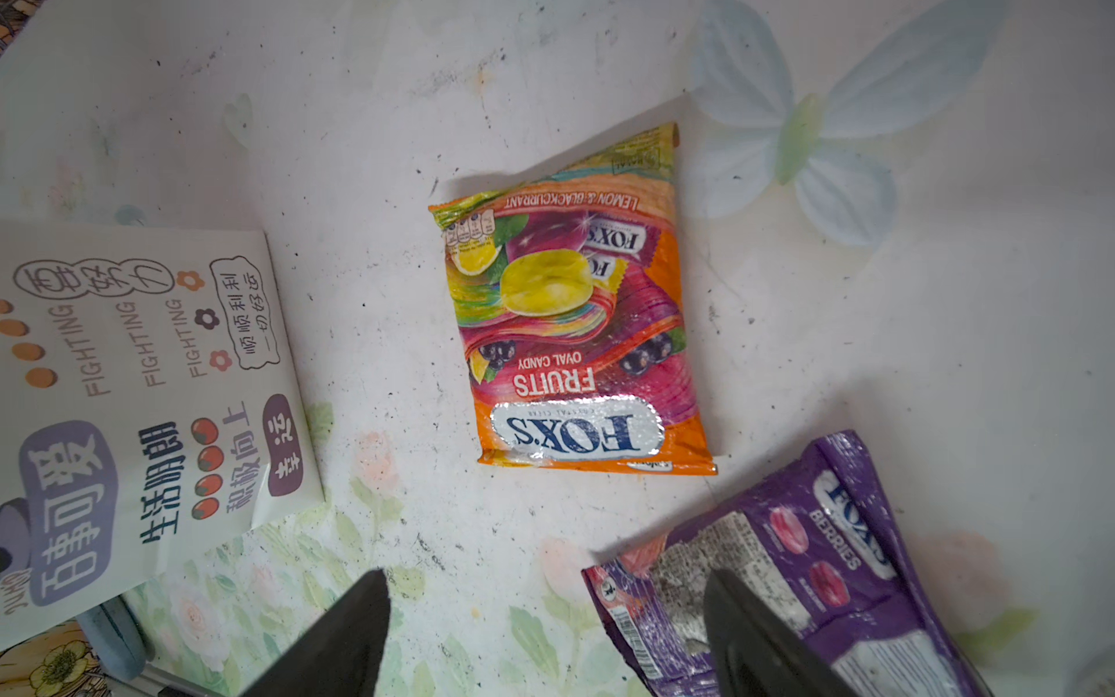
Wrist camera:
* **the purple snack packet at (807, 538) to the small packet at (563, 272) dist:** 151 mm
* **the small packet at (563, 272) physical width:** 118 mm
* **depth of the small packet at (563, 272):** 185 mm
